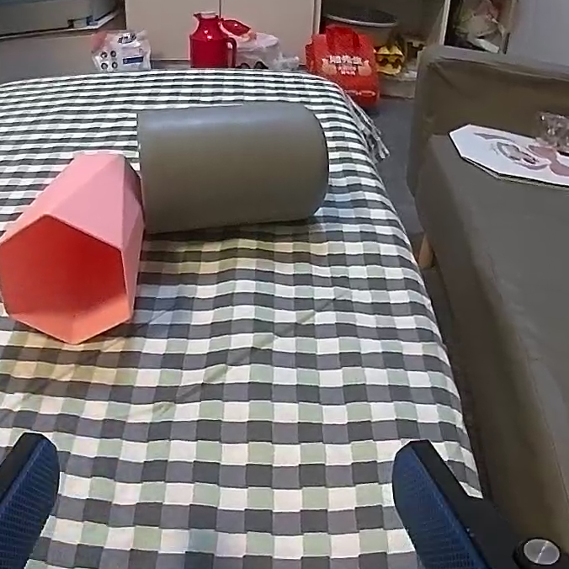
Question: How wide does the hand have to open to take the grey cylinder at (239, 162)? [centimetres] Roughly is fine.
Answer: 7 cm

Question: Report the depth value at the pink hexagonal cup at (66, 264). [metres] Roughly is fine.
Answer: 0.22 m

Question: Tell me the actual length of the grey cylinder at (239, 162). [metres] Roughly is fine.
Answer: 0.10 m

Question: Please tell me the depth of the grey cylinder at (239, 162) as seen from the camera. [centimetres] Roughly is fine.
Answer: 27 cm

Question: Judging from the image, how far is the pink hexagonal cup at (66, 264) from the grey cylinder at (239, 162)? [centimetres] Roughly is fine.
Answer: 11 cm

